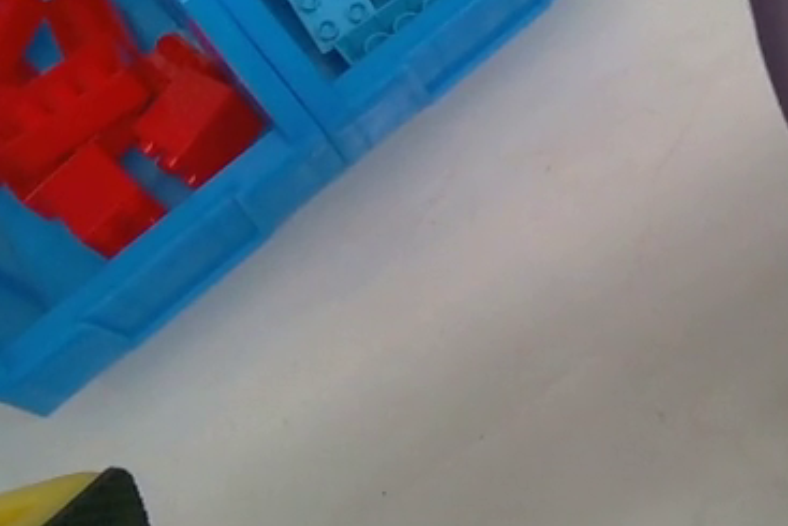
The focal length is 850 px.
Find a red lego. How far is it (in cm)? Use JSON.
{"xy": [91, 194], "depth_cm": 35.5}
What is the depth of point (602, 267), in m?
0.331
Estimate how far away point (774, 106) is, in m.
0.348
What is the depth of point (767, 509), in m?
0.280
